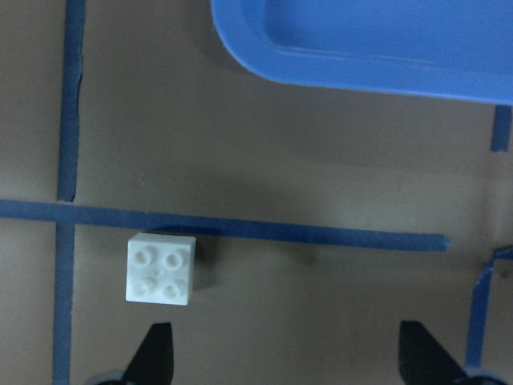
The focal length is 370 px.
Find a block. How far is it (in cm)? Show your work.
Location: (159, 260)
Edges: (157, 302), (162, 235)
Size in pixels = sqrt((162 - 157)^2 + (302 - 235)^2) = 67 px
Physical size: about 3.3 cm
Distance from the camera = focal length * physical size / size in pixels = 370 * 3.3 / 67 = 18.2 cm
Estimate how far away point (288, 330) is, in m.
0.200
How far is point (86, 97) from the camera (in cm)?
19.0
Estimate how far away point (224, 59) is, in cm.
18.8
